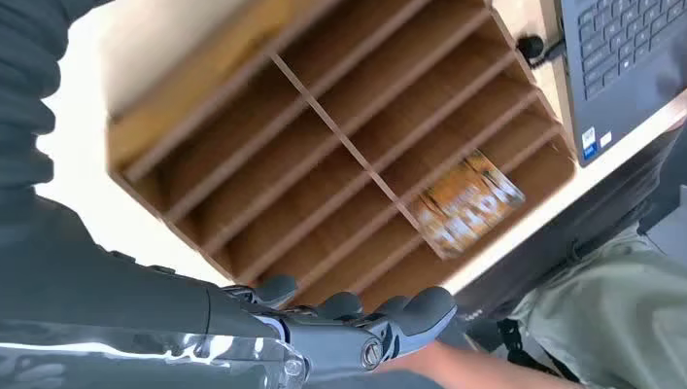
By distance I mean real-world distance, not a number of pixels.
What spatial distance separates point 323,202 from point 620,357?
817 millimetres

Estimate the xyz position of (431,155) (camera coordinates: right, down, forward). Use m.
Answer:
(0.052, -0.023, 0.254)

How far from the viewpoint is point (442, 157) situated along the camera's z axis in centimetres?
24.9

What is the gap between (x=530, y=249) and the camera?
2.890 feet

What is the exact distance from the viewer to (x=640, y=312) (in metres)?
0.82

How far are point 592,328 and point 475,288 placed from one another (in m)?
0.24

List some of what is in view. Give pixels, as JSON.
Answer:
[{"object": "rack", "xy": [228, 69]}]

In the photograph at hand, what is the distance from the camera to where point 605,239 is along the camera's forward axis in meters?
0.96

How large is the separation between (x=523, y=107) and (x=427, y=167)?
6.4 cm

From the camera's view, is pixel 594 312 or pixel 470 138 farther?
pixel 594 312

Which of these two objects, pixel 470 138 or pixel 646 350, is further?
pixel 646 350

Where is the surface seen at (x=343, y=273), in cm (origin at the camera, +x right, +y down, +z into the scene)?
(0.0, 5.1, 27.8)

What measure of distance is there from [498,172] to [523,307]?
85.6 cm

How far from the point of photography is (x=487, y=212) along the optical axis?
0.26 metres

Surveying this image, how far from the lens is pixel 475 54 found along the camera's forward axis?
0.25m

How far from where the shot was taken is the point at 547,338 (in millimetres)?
957

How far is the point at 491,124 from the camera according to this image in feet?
0.80
